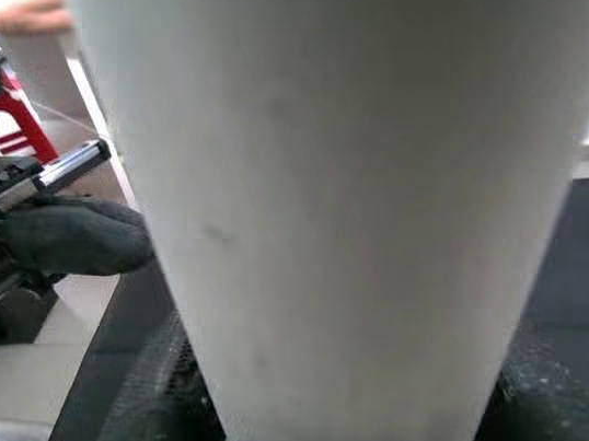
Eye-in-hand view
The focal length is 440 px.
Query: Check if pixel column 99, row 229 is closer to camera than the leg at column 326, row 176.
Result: no
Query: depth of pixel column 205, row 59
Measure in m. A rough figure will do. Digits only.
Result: 0.04
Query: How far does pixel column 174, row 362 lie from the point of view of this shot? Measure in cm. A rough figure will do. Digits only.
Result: 7
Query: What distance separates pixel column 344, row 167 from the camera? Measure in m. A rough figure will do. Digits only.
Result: 0.04
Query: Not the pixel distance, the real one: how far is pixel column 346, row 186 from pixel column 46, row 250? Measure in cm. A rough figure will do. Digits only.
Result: 19
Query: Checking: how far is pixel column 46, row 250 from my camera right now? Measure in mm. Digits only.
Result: 191
